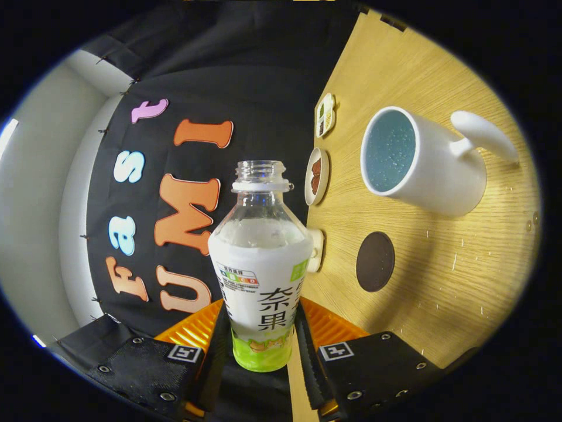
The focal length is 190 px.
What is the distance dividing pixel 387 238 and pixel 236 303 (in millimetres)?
213

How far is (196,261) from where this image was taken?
29.54 inches

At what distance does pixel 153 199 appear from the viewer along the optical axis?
2.460 feet

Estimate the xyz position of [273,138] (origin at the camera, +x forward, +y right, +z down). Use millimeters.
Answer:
(788, -28, -368)

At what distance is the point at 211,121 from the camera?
0.782 meters

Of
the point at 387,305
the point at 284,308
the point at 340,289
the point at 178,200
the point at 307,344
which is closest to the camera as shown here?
the point at 307,344

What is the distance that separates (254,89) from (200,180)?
2.024 ft

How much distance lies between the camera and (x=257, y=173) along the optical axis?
96mm

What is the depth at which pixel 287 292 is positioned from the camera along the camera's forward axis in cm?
9.7

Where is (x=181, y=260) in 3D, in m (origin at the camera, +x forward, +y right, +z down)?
(0.747, -0.442, 0.252)

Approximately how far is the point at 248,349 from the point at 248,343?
10 mm

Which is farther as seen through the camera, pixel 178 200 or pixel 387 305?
pixel 178 200

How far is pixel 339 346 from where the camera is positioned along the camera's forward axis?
6.6 centimetres

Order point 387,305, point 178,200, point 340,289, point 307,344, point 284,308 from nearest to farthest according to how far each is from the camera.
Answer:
point 307,344
point 284,308
point 387,305
point 340,289
point 178,200

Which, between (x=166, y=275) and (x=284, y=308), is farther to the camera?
(x=166, y=275)

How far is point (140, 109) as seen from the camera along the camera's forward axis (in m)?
0.780

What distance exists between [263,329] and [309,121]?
91.7cm

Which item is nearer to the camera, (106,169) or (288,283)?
(288,283)

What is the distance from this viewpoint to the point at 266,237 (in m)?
0.090

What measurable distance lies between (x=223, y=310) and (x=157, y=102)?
127.1cm

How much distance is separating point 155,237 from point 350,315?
0.843 metres

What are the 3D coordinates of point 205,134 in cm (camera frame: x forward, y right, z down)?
(77.3, -34.0, -41.1)

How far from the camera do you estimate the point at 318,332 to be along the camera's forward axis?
90 millimetres
